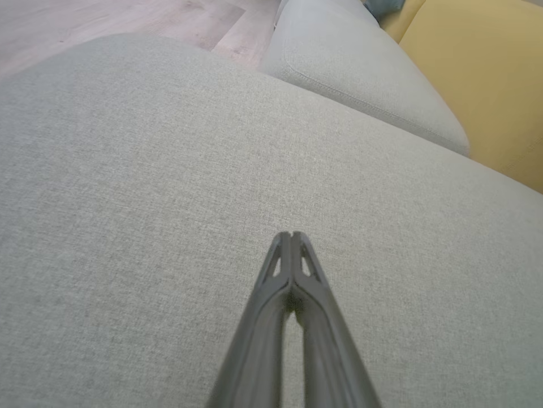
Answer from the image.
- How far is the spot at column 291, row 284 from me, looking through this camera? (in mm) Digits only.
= 78
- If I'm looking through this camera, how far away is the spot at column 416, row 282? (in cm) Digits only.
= 22.2
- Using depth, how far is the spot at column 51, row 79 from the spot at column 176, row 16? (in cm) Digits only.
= 156.2
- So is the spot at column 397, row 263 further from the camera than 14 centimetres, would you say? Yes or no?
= yes
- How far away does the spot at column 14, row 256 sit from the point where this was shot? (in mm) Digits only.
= 154
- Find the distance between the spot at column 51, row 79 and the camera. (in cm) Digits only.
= 26.6
